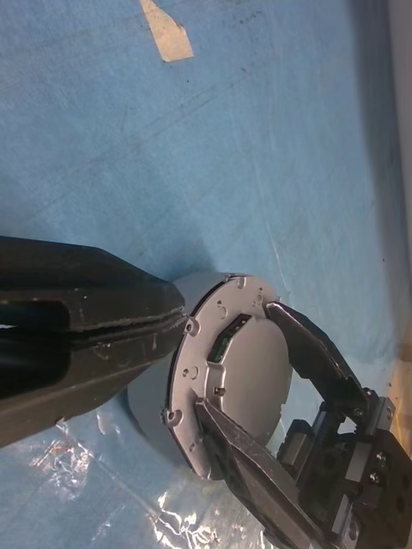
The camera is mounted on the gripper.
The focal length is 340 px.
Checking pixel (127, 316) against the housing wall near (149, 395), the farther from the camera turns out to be the housing wall near (149, 395).
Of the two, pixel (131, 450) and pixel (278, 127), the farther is pixel (278, 127).
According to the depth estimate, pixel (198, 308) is 13.9 centimeters from the camera.
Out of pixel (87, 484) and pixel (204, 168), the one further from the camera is pixel (204, 168).
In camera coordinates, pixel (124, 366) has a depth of 6.8 centimeters.
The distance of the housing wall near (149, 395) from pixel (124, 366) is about 7.5 centimeters.
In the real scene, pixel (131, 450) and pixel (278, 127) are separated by 23.6 centimeters, point to point.
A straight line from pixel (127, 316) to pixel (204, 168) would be 14.4 centimeters long.
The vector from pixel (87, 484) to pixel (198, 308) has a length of 9.6 centimeters.
